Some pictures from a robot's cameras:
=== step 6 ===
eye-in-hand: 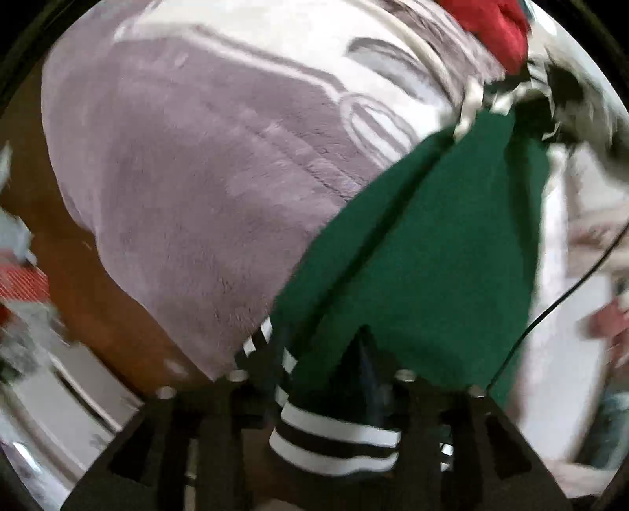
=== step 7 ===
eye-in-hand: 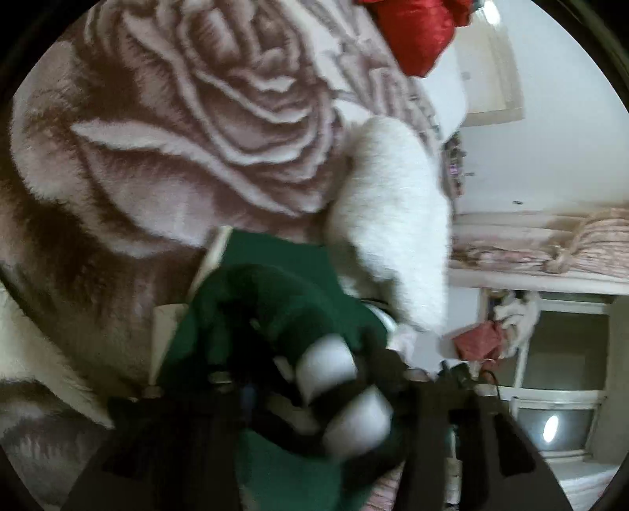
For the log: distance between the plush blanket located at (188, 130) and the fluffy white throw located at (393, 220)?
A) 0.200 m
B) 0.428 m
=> A)
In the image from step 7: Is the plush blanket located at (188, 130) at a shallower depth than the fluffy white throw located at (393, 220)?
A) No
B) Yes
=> B)
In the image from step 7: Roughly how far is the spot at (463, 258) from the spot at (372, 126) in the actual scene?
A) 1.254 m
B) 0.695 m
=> A)
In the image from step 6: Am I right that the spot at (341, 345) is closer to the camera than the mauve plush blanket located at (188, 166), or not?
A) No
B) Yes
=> B)
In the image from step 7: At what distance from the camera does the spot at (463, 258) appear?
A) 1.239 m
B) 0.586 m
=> A)
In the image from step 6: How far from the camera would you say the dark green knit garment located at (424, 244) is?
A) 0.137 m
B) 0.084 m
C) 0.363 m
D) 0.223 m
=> A)
